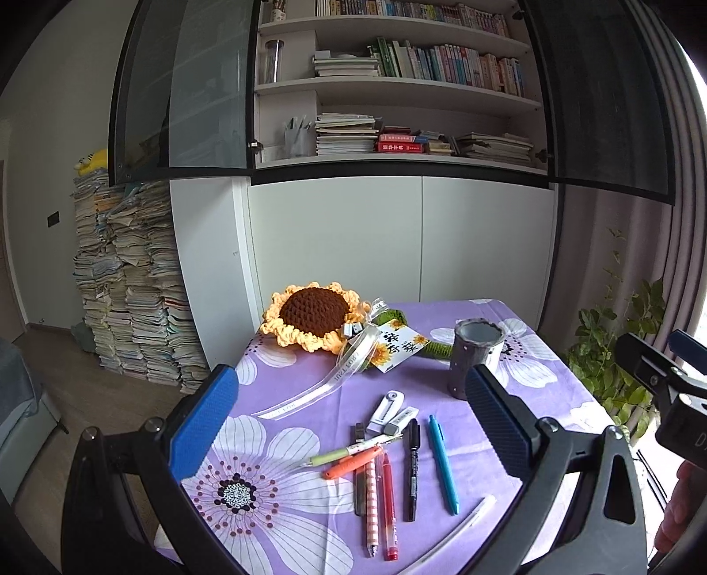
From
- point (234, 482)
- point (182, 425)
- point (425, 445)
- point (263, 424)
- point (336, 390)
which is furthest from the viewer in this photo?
point (336, 390)

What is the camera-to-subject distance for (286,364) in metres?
0.440

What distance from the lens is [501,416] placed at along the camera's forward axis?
0.250 ft

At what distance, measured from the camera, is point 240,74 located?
579mm

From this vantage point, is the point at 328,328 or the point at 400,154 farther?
the point at 400,154

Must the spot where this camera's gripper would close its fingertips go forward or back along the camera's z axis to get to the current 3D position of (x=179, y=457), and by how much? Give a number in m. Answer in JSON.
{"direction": "back", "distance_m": 0.074}

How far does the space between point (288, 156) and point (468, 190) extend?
1.831 ft

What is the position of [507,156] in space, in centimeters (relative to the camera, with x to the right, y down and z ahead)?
(56.6, -49.3, 80.7)

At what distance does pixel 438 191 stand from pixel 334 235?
1.116 feet

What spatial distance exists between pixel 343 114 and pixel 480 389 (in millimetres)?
882

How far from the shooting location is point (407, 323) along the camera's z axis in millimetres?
533

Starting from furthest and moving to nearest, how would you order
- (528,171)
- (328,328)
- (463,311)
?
(528,171)
(463,311)
(328,328)

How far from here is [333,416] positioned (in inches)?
13.00

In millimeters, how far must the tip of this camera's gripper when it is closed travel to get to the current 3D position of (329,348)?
328

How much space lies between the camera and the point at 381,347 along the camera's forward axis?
43.2 cm

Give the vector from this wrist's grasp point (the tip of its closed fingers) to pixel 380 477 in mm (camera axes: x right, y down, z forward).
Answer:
(27, 166, 106)

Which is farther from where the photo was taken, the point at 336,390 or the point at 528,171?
the point at 528,171

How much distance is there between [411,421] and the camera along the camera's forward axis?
0.995ft

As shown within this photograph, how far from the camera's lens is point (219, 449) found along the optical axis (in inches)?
10.31

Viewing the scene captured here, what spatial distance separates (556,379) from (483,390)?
0.395 metres

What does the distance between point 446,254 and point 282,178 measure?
0.555 m

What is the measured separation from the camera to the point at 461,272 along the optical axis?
33.14 inches

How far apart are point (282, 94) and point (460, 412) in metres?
0.958

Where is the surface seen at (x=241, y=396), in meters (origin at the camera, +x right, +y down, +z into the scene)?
(-0.170, 0.161, 0.359)

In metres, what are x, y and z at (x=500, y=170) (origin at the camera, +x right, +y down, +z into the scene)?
(0.479, -0.390, 0.737)

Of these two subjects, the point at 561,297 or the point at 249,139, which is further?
the point at 561,297

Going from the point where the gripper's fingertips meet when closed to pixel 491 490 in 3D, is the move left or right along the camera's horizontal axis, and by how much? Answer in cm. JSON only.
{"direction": "right", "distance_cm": 14.5}
